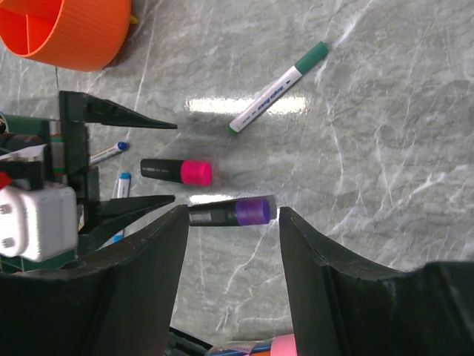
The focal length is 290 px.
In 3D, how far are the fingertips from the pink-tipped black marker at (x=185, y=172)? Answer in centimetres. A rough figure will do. About 19 centimetres.
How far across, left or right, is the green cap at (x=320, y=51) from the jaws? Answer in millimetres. About 72 millimetres to the right, I think.
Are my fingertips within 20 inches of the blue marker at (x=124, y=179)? yes
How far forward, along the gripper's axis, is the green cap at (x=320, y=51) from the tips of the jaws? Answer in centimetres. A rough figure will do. I'd say 17 centimetres.
